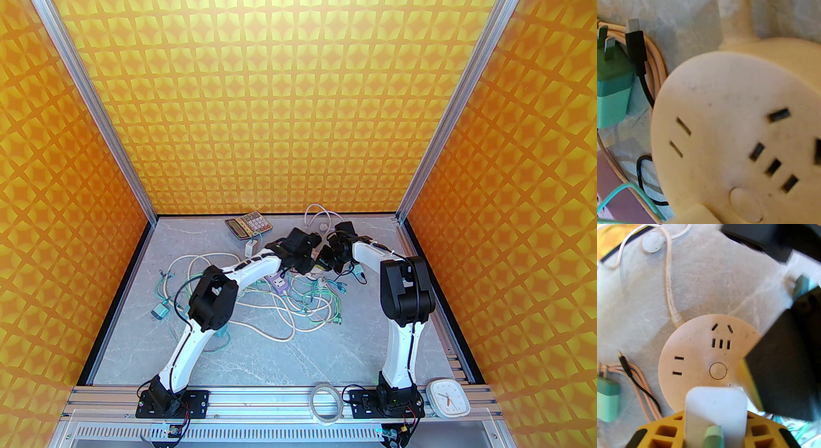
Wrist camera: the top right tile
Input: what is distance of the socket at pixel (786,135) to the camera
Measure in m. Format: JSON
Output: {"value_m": 0.073}
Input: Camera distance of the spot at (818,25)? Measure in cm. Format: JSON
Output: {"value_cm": 8.7}
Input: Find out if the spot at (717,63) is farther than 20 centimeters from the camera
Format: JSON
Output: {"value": false}
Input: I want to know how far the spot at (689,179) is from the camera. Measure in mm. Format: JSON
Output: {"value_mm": 111}
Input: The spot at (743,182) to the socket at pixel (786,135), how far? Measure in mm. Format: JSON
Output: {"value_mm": 24}
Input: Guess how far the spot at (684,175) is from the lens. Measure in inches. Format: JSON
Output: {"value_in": 4.4}
